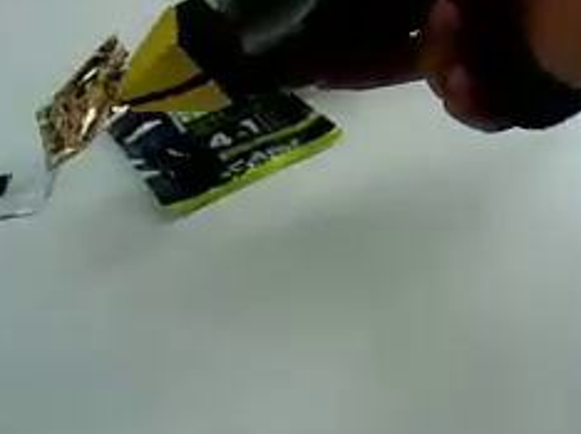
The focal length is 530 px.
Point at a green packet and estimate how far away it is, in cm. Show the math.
Position in the image: (192, 162)
Opposite edges: (131, 165), (333, 140)
Size in pixels = √((333 − 131)² + (165 − 140)²) = 204 px
Actual size ≈ 12.4 cm
Distance from the camera = focal length × actual size / size in pixels = 530 × 12.4 / 204 = 32.2 cm
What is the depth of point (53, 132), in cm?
23.7
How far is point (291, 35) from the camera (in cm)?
18.3
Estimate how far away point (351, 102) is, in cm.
33.9
